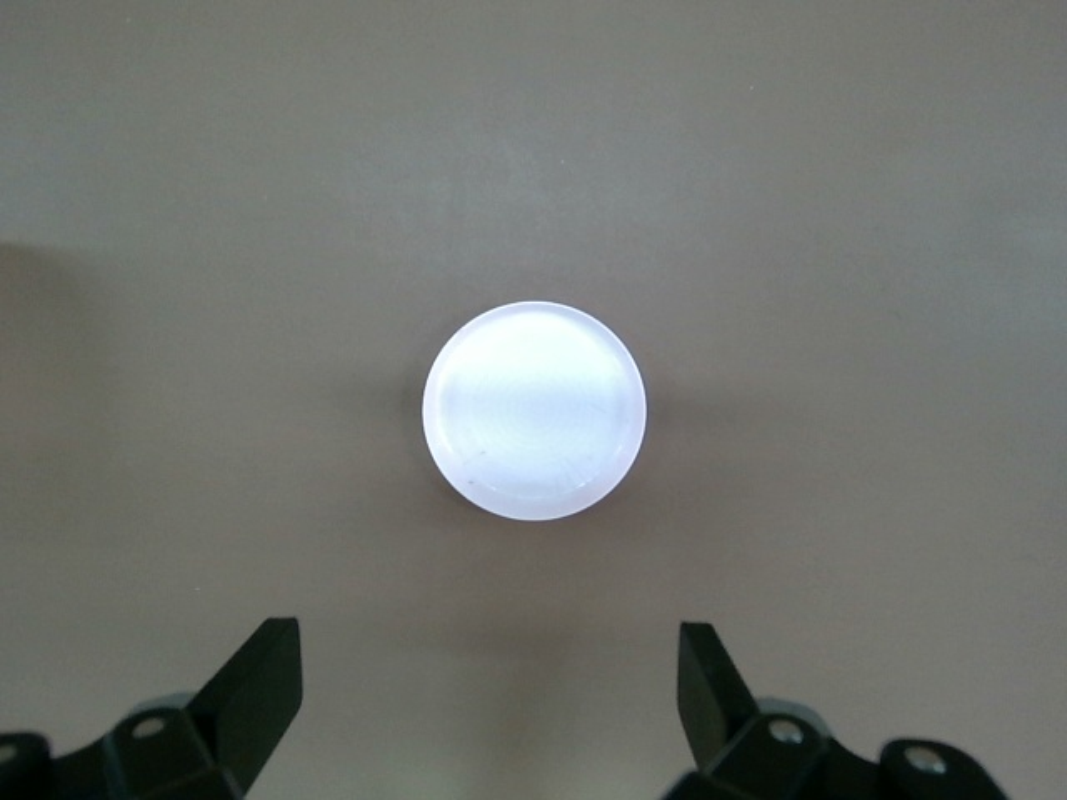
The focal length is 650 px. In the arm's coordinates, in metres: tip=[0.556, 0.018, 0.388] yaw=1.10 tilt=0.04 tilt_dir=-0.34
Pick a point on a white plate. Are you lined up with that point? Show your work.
White plate: pixel (536, 390)
Spot straight below the gripper: (518, 402)
Error right in the image ≈ 0.016 m
Error up in the image ≈ 0.010 m
Image right, in the arm's axes = (cos(yaw), sin(yaw)) = (cos(1.10), sin(1.10)) = (0.454, 0.891)
Image up, in the arm's axes = (-sin(yaw), cos(yaw)) = (-0.891, 0.454)
Move = error right × image right + error up × image up = 0.016 × (0.454, 0.891) + 0.010 × (-0.891, 0.454) = (-0.002, 0.019) m
Target = tip + move = (0.556, 0.018) + (-0.002, 0.019) = (0.554, 0.037) m
Length of the move = √((-0.002)² + 0.019²) = 0.019 m
Lined up (within 0.02 m)? 0.019 < 0.02, so yes
